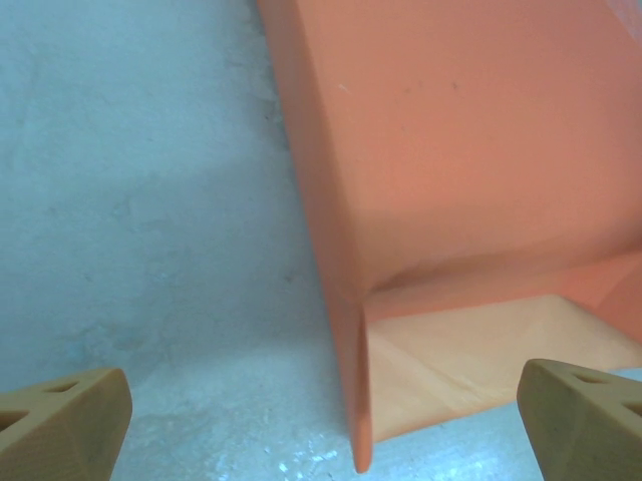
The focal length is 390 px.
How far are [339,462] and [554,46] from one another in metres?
0.194

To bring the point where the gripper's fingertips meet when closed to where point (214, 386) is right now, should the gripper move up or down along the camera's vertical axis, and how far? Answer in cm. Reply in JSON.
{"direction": "down", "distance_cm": 3.0}

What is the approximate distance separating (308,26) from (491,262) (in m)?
0.101

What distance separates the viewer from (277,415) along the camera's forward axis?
171mm

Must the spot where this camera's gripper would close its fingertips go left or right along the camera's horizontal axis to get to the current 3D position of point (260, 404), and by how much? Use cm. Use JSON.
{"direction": "left", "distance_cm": 2.6}

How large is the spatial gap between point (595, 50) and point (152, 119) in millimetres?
192

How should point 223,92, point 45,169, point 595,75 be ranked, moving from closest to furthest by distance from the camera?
1. point 595,75
2. point 45,169
3. point 223,92

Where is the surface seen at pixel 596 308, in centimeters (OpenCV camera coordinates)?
(14.9, 3.7, 20.6)

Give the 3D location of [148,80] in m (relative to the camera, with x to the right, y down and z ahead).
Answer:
(-0.082, -0.077, 0.190)

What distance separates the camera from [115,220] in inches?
6.86

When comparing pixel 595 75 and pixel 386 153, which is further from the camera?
pixel 595 75

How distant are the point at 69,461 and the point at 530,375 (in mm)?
98

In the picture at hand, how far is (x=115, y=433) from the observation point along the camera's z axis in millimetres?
89

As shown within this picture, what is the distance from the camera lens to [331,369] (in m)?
0.179

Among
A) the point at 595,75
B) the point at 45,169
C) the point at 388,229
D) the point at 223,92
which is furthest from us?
the point at 223,92

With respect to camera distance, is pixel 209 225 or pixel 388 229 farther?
pixel 209 225

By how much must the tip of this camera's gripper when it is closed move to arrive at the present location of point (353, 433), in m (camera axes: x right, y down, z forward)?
(0.015, 0.051, 0.075)

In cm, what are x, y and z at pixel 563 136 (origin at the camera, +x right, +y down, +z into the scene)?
(9.0, -3.7, 14.2)

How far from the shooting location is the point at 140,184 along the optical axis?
0.589ft

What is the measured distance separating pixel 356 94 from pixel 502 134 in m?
0.054

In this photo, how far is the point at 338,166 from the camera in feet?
0.405

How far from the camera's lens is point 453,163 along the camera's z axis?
0.131 metres

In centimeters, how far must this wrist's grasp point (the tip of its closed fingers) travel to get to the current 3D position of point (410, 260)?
4.8

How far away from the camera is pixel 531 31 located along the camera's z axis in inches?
5.89

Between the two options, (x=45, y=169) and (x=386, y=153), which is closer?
(x=386, y=153)

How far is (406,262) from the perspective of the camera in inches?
4.78

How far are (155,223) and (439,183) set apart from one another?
12.4 cm
